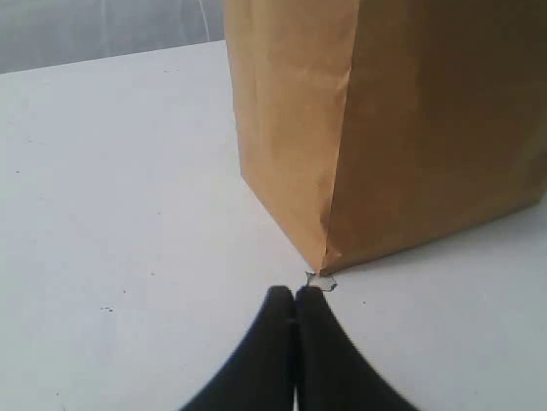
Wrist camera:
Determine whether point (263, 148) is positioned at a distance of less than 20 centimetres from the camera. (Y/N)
N
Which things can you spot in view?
I can see a brown paper bag, a pale surface and dark gripper fingers.
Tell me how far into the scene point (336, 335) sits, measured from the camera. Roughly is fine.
9 centimetres
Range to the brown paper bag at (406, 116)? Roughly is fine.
26 centimetres
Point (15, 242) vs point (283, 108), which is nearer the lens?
point (283, 108)
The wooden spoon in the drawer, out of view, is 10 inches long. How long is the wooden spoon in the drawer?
The wooden spoon is 10 inches long.
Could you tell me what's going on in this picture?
A large brown paper object, which looks like a bag, stands on a pale, lightly marked surface. Dark gripper fingers poke into view at the bottom edge, and a strip of grey shows in the upper left.
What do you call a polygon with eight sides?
A polygon with eight sides is called an octagon.
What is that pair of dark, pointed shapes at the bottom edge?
The gripper's fingers
